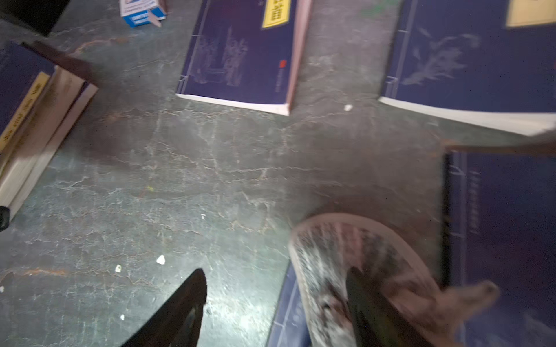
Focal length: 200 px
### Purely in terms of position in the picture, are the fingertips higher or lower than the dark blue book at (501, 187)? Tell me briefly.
The fingertips are lower in the picture.

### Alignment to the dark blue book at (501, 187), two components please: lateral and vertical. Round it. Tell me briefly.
Move 19 centimeters right and 1 centimeter up to align with the dark blue book at (501, 187).

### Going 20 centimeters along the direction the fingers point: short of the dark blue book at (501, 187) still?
No.

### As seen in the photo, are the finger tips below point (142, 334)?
No.

